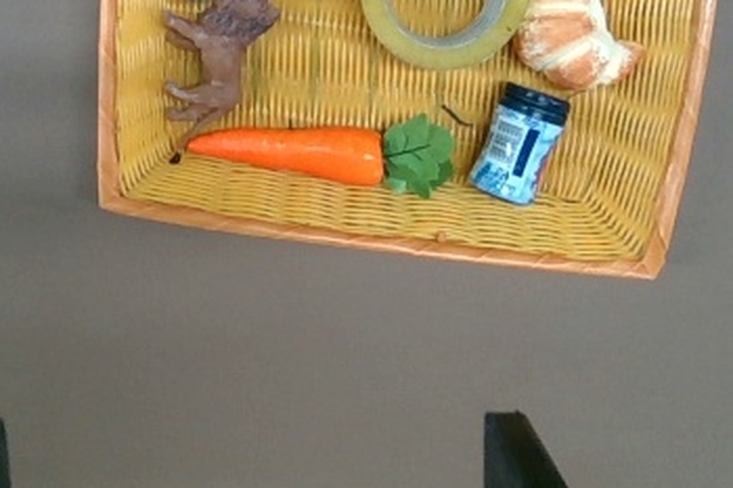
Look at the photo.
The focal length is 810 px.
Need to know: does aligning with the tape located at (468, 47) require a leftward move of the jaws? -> no
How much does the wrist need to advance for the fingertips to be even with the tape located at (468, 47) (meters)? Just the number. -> 0.389
